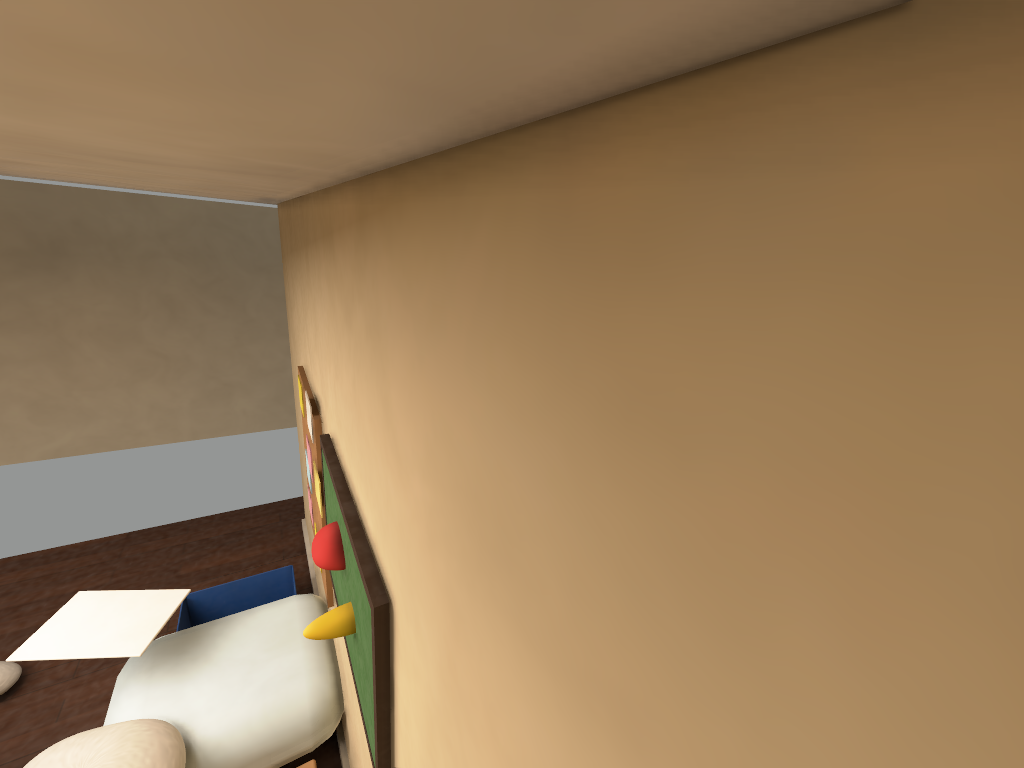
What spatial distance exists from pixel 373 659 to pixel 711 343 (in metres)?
0.965

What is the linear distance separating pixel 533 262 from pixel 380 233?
0.424m

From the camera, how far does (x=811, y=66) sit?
13.9 centimetres

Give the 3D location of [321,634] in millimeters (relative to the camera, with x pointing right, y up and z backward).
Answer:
(-476, -625, -1035)

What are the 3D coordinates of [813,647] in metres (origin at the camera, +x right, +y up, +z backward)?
(0.113, -0.099, -0.156)

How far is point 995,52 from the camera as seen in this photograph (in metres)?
0.105

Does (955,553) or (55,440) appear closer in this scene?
(955,553)

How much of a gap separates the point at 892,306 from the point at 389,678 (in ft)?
3.464

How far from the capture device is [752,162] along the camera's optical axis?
0.158m

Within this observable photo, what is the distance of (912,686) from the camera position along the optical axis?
131 millimetres

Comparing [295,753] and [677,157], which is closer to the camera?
[677,157]

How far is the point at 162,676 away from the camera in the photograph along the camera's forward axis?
1.865 meters

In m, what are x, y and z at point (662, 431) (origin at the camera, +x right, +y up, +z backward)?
(0.075, -0.024, -0.206)

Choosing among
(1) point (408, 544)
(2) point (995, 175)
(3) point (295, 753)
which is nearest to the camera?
(2) point (995, 175)

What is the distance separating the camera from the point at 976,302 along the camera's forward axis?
0.112 meters

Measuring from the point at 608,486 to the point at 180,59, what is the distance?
0.331m

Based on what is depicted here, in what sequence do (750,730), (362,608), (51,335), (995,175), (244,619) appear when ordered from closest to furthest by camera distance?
(995,175)
(750,730)
(362,608)
(244,619)
(51,335)

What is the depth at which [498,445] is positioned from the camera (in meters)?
0.360

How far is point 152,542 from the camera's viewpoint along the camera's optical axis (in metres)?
3.415

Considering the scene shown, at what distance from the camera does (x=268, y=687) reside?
1865 mm

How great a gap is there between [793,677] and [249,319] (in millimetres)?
5721

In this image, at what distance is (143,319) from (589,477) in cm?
572.5

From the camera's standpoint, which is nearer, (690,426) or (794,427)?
(794,427)
